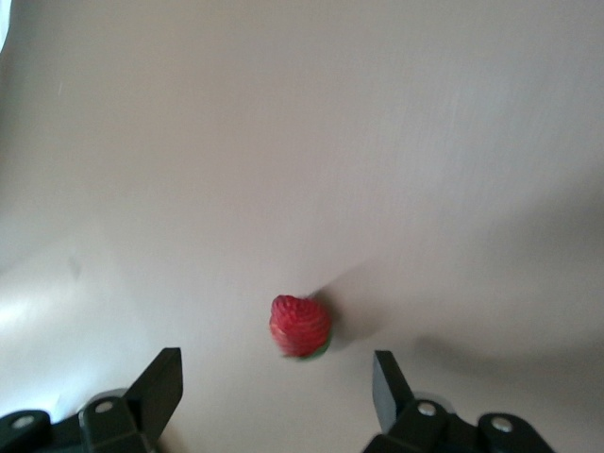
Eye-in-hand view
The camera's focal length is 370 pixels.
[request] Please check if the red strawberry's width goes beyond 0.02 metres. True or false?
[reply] True.
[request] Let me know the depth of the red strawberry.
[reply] Approx. 0.19 metres.
